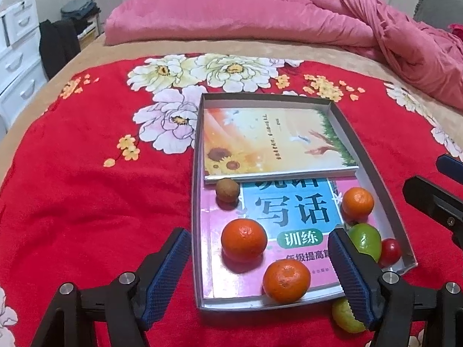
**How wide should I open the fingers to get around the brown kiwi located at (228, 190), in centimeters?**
2.5 centimeters.

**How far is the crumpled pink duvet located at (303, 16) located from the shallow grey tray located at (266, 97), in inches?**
18.3 inches.

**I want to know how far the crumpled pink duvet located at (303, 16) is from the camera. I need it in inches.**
23.9 inches.

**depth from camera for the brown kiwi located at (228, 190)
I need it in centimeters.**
23.6 centimeters.

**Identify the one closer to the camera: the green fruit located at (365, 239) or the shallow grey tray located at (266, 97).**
The green fruit.

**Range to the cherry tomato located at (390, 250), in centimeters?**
20.4 centimeters.

